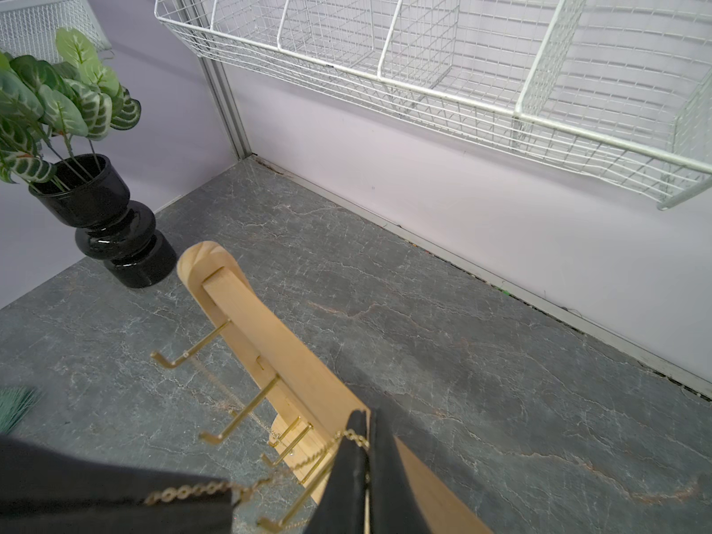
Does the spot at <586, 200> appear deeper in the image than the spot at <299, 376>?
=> Yes.
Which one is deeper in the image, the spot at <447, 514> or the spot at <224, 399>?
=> The spot at <224, 399>.
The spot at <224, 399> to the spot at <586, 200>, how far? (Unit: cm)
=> About 49.7 centimetres.
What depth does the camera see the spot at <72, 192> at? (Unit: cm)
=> About 37.3 centimetres.
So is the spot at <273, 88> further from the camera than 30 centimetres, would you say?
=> Yes.
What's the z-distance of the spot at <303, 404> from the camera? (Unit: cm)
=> About 11.8 centimetres.
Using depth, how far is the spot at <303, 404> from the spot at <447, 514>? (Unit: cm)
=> About 5.9 centimetres.
